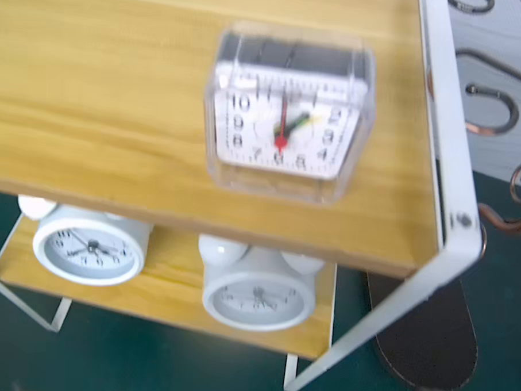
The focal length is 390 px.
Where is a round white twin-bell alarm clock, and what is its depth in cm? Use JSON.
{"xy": [259, 283], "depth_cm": 26.8}
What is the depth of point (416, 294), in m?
0.169
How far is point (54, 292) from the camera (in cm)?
32.6
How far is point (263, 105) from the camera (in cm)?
14.4
